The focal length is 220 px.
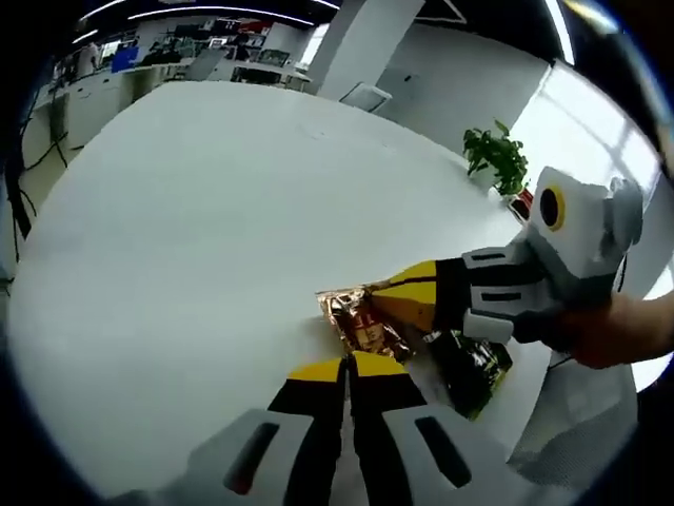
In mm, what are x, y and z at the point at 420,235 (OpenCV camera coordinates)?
(106, -22, 287)

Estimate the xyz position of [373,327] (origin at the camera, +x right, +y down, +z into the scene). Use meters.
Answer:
(0.021, 0.051, 0.144)

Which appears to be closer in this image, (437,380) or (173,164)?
(437,380)

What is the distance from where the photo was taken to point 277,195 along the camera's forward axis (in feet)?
0.743

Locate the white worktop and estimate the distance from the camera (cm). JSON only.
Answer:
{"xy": [190, 221], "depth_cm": 15.9}

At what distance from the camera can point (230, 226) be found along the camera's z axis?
0.175m

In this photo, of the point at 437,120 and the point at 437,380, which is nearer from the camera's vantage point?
the point at 437,380

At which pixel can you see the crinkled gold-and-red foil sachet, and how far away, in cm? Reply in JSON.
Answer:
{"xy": [363, 325], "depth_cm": 14.2}

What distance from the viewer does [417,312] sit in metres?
0.131

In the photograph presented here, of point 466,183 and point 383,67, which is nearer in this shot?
point 466,183

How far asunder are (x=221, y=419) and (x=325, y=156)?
14.31 inches

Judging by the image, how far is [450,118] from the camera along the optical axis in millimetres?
2170

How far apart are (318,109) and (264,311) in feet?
2.238

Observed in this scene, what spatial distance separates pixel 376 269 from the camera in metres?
0.209

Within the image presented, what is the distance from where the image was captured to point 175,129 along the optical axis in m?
0.249

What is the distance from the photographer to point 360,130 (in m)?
0.577

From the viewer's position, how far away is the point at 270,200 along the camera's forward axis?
217 millimetres

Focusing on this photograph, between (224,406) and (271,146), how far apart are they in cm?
33.3

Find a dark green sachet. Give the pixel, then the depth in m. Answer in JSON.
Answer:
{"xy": [471, 364], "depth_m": 0.164}

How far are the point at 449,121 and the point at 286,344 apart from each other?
2992 mm
